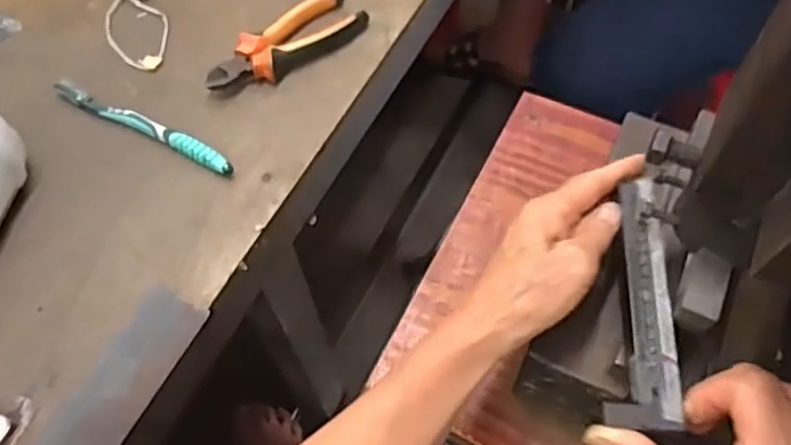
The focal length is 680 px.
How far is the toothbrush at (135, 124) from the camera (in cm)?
56.0
